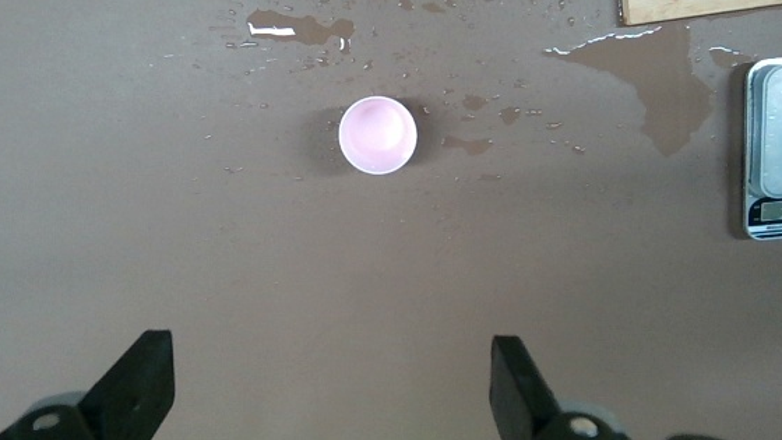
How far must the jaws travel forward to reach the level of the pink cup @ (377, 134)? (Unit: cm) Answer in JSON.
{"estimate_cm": 42.5}

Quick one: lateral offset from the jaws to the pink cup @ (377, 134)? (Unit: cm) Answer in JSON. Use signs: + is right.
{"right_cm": 2.0}

